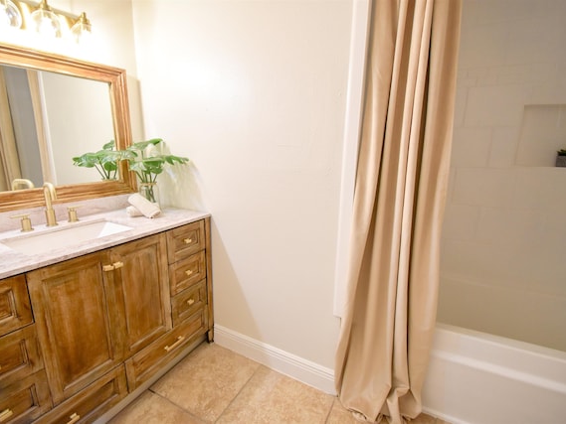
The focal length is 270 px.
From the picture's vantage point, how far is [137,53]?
1.70 metres

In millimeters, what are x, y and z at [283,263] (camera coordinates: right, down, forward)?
(1, 289, 1506)

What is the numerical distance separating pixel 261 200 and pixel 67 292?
0.95 meters

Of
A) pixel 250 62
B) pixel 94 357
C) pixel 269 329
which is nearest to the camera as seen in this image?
pixel 94 357

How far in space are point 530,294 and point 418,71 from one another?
1753 millimetres

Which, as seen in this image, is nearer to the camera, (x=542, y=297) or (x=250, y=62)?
(x=250, y=62)

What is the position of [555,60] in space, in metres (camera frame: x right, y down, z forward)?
(1.60, -0.90, 1.67)

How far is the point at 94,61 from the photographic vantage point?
1526 mm

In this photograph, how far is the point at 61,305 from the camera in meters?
0.99

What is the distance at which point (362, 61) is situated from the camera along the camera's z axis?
3.66 feet

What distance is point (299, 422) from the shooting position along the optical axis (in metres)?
1.32

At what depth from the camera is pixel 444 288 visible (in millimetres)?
2048

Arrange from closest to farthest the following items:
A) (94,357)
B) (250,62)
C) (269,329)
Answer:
(94,357)
(250,62)
(269,329)

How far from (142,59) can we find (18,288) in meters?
1.51

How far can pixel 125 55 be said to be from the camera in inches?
65.5

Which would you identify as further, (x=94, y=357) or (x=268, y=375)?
(x=268, y=375)

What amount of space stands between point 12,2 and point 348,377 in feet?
7.91

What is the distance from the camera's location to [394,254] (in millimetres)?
1196

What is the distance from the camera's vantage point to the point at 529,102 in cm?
174

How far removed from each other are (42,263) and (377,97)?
1.40m

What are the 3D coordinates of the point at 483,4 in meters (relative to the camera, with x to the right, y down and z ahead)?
(1.25, -1.30, 1.75)

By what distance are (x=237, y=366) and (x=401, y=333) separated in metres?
1.01
